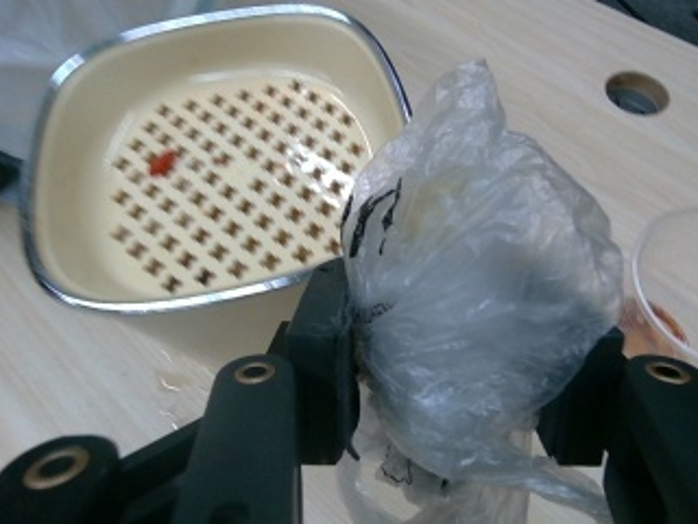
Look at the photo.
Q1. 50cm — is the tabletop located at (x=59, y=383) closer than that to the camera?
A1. yep

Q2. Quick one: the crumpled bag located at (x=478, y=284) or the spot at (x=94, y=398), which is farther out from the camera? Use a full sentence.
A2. Of the spot at (x=94, y=398) and the crumpled bag located at (x=478, y=284), the camera is farther from the spot at (x=94, y=398).

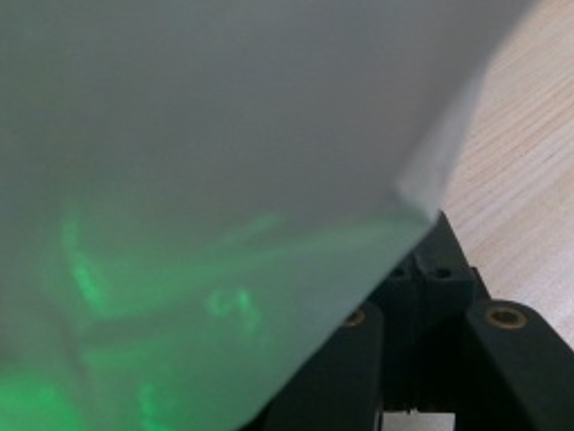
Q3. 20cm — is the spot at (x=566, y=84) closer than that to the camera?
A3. yep

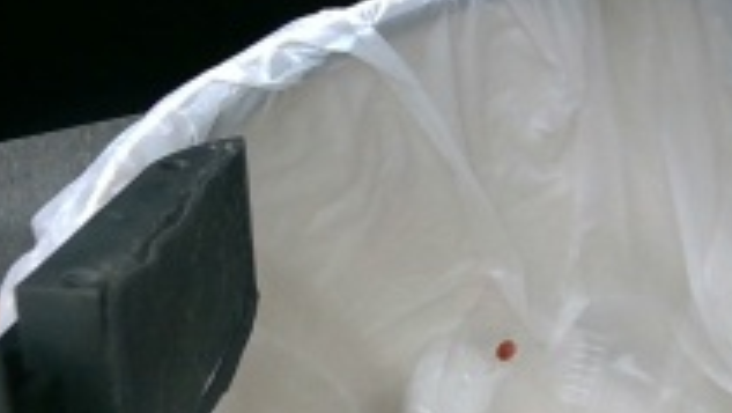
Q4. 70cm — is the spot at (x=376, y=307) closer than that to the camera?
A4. yep

